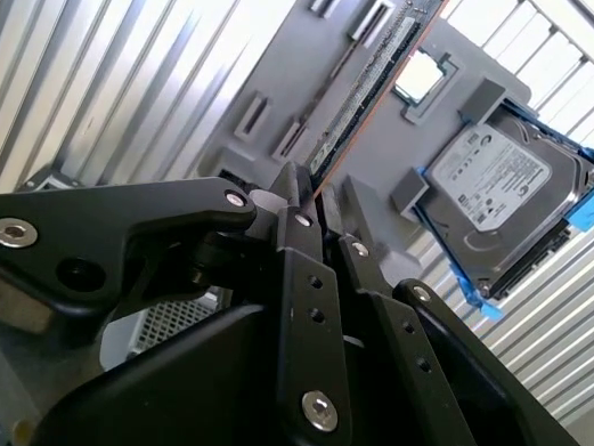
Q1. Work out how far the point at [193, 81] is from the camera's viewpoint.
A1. 14.2 inches

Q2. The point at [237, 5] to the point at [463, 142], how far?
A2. 8.2 inches

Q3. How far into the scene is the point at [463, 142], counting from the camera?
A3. 14.4 inches

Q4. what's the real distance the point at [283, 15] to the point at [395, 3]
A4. 3.3 inches

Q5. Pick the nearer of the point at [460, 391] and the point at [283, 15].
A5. the point at [460, 391]

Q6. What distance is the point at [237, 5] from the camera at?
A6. 13.1 inches

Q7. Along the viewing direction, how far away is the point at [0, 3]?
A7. 12.7 inches

